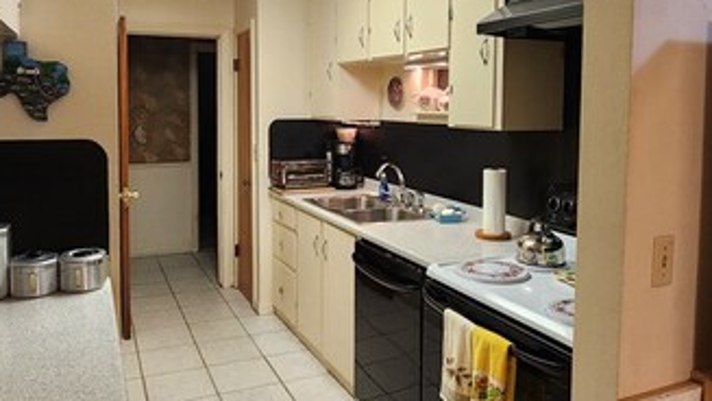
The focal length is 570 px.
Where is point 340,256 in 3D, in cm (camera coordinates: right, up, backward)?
(-8, -27, -301)

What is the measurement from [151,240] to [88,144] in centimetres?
341

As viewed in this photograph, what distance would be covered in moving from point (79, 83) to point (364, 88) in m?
1.87

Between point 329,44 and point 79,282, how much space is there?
2.23 meters

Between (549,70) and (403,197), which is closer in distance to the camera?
(549,70)

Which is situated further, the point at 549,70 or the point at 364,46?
the point at 364,46

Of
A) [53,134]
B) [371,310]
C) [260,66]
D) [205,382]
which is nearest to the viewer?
[53,134]

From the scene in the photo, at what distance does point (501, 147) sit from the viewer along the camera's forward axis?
2.71 m

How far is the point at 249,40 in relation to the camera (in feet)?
13.2

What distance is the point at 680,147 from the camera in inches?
49.3

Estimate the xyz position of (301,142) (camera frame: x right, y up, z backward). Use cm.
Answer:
(-41, 44, -419)

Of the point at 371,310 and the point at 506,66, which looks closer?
the point at 506,66

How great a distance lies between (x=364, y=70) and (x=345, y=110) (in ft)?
0.94

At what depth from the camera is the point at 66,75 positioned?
2178mm

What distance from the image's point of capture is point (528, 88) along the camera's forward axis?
229 cm

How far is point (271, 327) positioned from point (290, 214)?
31.5 inches

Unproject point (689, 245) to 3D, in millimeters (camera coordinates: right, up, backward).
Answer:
(733, -90, -1310)

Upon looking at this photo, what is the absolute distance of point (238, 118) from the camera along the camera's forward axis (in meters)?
4.43

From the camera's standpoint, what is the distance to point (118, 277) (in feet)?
8.27

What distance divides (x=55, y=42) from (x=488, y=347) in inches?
77.3

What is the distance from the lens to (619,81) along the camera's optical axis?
1181 mm

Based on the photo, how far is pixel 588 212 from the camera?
4.23ft

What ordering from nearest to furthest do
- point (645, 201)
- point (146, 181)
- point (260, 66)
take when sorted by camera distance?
point (645, 201) < point (260, 66) < point (146, 181)
